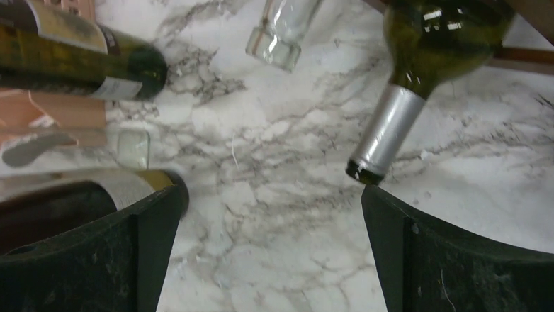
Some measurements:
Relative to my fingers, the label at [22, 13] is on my left.
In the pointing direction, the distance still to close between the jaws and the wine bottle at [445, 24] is 3.5 inches.
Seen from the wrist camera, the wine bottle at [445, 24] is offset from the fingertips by 3.9 inches to the right.
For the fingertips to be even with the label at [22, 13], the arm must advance 5.4 inches.
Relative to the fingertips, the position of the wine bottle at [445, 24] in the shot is higher.
